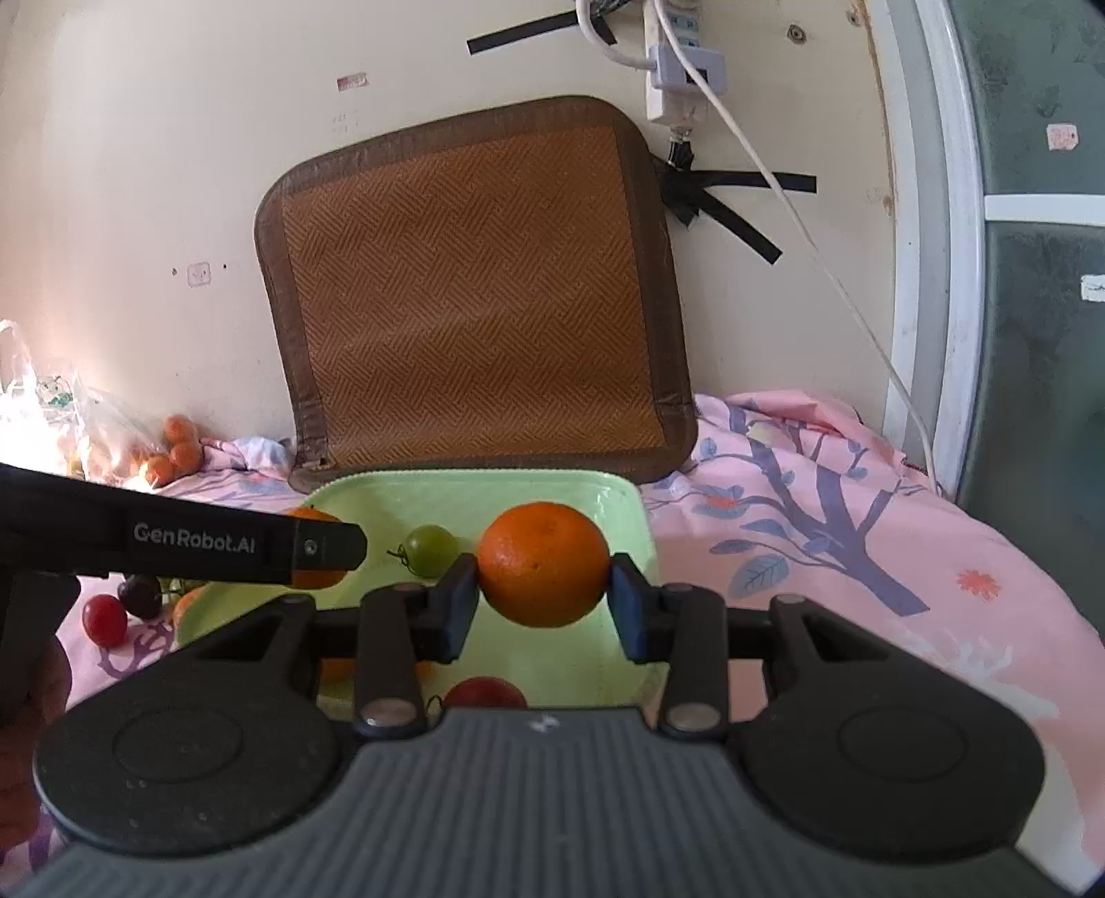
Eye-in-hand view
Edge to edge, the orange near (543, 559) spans 3.3 centimeters.
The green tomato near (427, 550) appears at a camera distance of 25.0 centimeters.
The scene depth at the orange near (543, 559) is 12.2 centimeters.
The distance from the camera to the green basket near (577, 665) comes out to 19.9 centimeters.
